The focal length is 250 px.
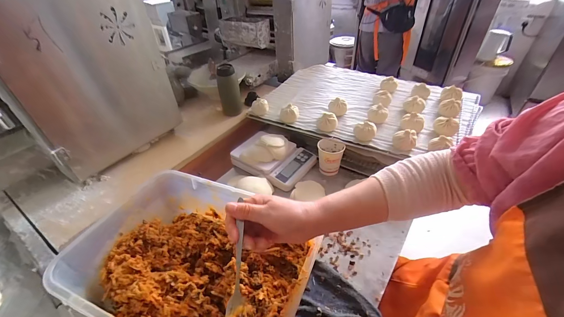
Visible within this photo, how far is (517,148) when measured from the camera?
26.8 centimetres

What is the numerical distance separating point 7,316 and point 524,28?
315.3cm

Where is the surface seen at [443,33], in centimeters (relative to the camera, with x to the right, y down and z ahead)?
(108.2, -83.8, 167.9)

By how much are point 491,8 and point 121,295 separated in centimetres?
228.2

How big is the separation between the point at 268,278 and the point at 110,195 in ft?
1.50

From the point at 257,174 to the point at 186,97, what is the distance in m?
0.53

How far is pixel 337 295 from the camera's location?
454 mm

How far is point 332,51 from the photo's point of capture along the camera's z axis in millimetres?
2596

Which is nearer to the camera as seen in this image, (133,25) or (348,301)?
(348,301)

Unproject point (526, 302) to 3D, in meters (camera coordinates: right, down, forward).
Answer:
(0.201, 0.119, 0.207)

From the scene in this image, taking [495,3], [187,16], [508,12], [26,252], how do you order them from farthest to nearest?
[508,12] > [495,3] > [187,16] > [26,252]

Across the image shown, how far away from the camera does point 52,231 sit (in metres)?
0.54

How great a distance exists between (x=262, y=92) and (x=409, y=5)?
1.20 meters

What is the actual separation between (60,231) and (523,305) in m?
0.76

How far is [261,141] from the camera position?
0.72 meters

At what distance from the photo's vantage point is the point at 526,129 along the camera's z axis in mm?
273

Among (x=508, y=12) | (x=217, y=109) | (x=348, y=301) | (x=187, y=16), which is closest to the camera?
(x=348, y=301)

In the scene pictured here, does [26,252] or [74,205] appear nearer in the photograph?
[26,252]

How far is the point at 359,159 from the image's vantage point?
74.2 cm

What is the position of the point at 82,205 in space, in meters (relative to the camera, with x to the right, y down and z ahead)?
(-0.474, 0.112, 0.597)

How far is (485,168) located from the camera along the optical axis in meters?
0.30

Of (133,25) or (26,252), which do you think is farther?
(133,25)

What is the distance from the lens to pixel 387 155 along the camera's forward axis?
24.90 inches
